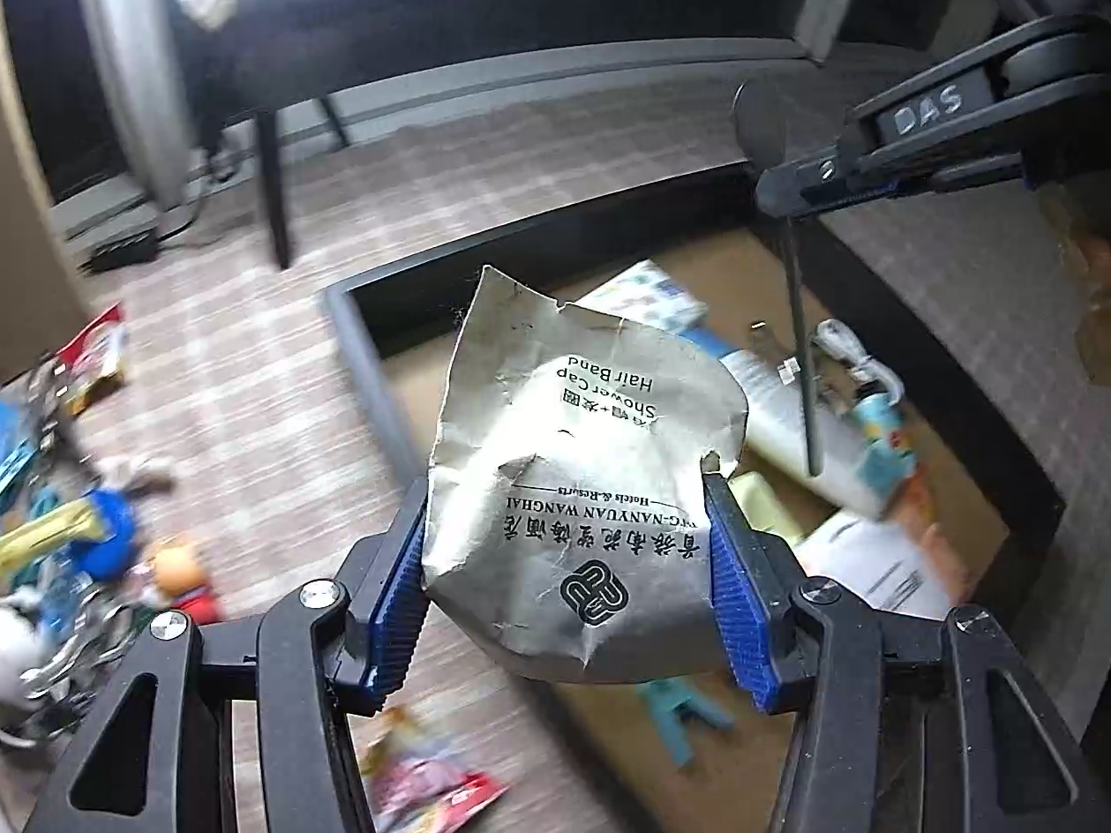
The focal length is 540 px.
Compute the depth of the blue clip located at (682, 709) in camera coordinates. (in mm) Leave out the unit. 195
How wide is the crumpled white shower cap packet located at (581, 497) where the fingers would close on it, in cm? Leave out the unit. 5.7
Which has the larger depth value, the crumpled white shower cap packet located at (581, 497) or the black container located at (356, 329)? black container
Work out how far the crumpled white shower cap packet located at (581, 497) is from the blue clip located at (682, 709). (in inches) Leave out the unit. 6.7
